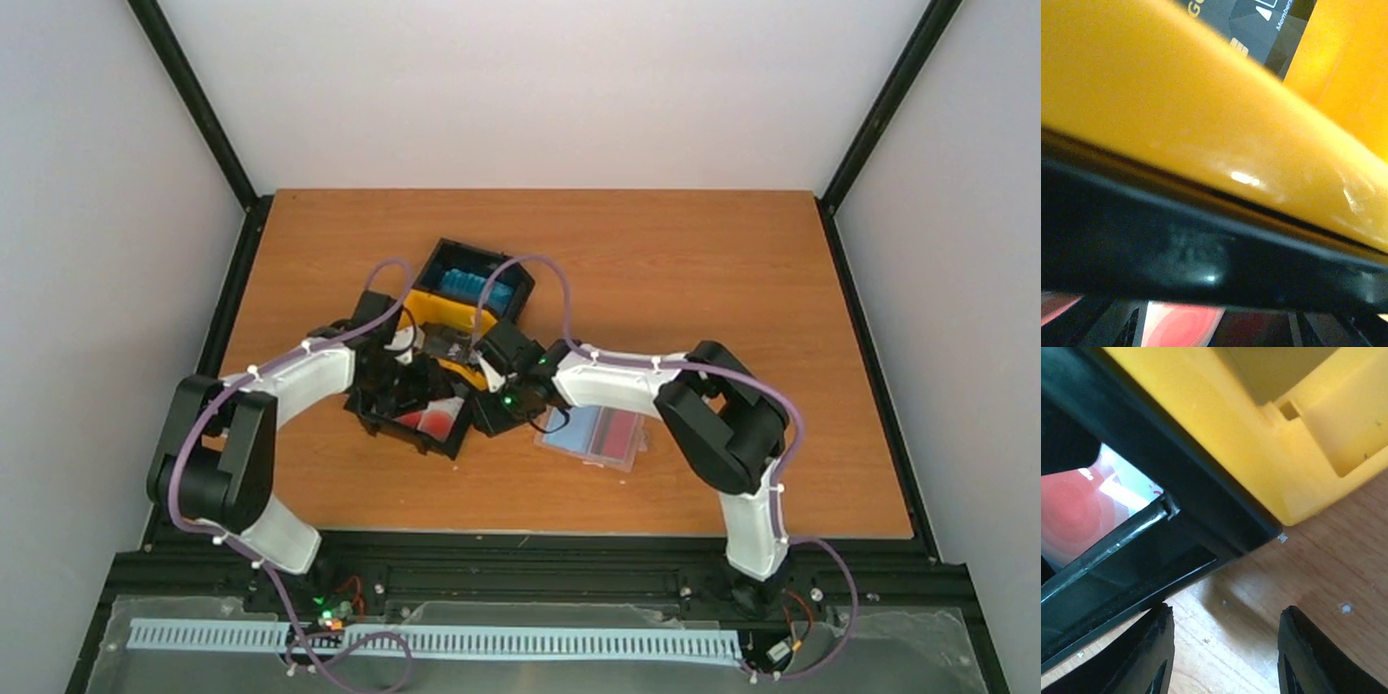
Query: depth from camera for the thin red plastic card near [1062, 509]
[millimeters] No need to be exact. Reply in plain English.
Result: Somewhere near 119 millimeters.
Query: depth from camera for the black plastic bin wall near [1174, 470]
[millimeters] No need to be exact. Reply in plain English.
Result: Somewhere near 50 millimeters.
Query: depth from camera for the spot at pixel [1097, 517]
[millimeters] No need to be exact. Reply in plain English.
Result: Somewhere near 114 millimeters.
